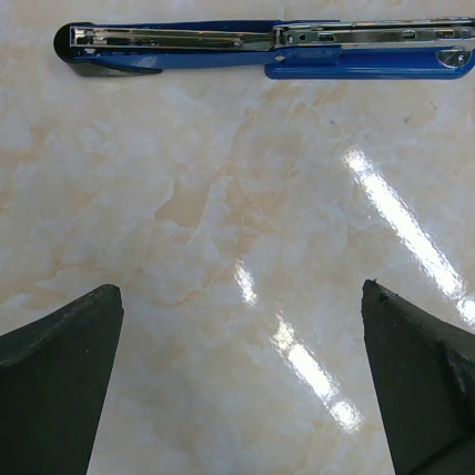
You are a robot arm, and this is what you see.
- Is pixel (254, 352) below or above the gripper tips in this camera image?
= below
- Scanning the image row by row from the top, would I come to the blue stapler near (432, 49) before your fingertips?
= yes
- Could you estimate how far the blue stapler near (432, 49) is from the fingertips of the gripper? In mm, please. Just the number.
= 246
